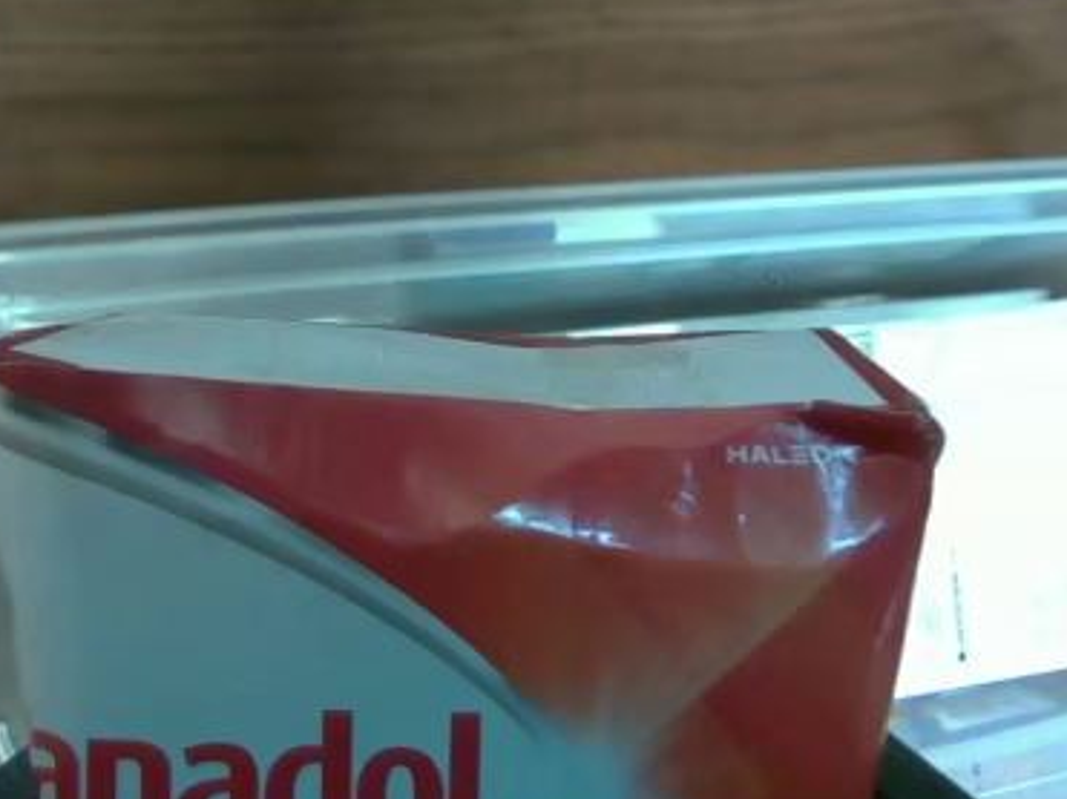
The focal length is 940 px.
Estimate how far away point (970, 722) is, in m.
0.245
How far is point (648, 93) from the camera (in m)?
0.265
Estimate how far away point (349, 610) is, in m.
0.061
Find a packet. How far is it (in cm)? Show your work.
Location: (464, 587)
Endpoints: (15, 610), (904, 610)
Size in pixels = 904 − 15 = 889 px
True size ≈ 6.1 cm
Depth = focal length × true size / size in pixels = 940 × 6.1 / 889 = 6.4 cm
